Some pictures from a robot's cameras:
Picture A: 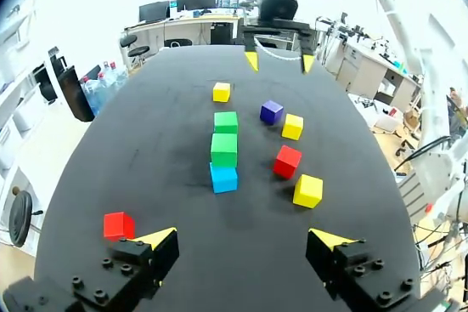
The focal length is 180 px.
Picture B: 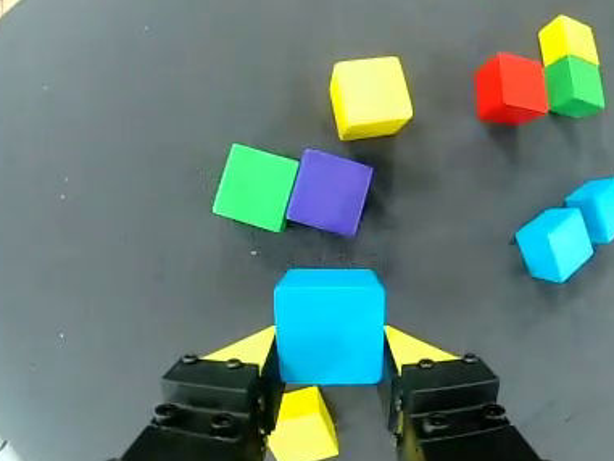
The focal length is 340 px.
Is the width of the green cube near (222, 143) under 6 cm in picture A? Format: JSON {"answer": true}
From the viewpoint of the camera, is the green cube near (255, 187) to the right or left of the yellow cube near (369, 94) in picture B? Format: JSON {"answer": "left"}
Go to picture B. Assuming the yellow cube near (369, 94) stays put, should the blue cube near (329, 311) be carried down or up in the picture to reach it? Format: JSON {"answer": "up"}
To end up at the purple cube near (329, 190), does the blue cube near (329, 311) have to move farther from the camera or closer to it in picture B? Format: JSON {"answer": "farther"}
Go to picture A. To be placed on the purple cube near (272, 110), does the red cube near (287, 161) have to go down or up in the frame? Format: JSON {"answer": "up"}
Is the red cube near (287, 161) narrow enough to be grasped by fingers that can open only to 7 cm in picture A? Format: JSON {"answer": true}
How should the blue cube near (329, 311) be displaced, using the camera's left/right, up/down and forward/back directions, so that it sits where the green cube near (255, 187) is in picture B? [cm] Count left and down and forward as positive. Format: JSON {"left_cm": 3.2, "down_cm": -3.4, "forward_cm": 5.0}
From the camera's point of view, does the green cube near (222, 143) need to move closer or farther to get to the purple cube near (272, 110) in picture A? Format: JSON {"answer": "farther"}
